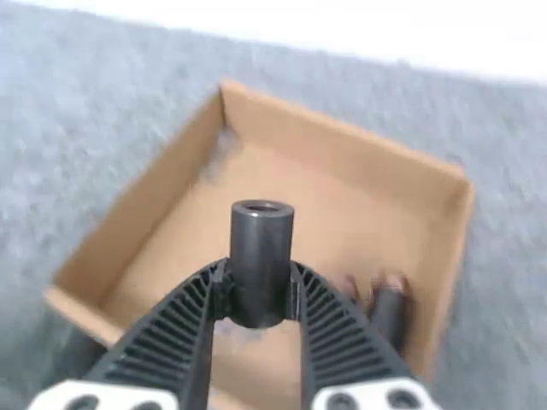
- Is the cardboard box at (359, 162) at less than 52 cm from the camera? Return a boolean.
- True
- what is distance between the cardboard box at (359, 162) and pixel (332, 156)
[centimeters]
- 1.9 cm.
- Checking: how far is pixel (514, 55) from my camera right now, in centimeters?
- 32.1 cm.
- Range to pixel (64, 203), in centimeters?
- 26.7 cm.
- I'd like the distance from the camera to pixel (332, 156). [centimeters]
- 26.2 cm.
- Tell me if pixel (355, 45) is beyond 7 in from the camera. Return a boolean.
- True
